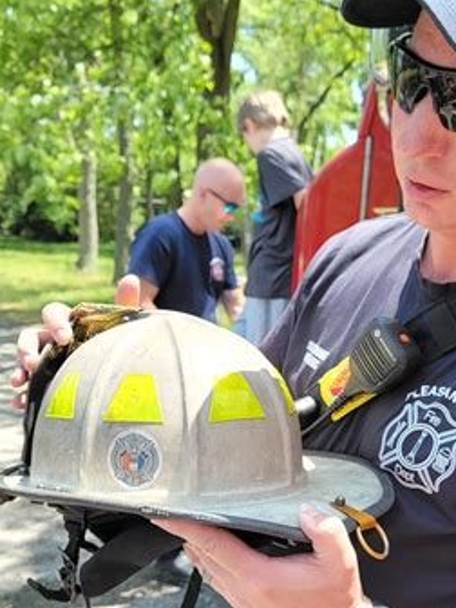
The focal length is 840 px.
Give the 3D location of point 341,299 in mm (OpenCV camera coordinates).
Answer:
(209, -7, 1554)

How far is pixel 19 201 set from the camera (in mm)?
43384

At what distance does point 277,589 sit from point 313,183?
10.3 ft

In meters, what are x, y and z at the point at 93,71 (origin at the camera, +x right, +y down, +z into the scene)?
(-1.81, -3.09, 11.61)

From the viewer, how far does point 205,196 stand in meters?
4.38

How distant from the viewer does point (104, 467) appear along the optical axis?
1212 millimetres

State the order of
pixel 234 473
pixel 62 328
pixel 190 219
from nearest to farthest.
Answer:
pixel 234 473 → pixel 62 328 → pixel 190 219

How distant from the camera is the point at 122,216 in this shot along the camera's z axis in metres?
17.8

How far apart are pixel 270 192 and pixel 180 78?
5.80 meters

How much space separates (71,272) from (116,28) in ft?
37.7

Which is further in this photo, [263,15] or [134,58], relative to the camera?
[263,15]

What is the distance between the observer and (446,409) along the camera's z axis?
1192 mm

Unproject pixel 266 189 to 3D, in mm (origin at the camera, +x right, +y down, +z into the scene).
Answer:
(220, -640, 4824)

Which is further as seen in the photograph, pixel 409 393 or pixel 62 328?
pixel 62 328

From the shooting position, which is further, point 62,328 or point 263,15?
point 263,15

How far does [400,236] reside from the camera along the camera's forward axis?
5.17 ft

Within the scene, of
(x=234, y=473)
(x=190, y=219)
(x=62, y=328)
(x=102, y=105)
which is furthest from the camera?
(x=102, y=105)

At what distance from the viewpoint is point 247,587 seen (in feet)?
3.35

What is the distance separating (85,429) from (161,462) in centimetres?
13

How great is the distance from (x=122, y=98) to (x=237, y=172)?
6554 mm

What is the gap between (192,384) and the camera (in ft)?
4.13

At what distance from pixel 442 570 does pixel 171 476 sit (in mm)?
411

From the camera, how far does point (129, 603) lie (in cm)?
415
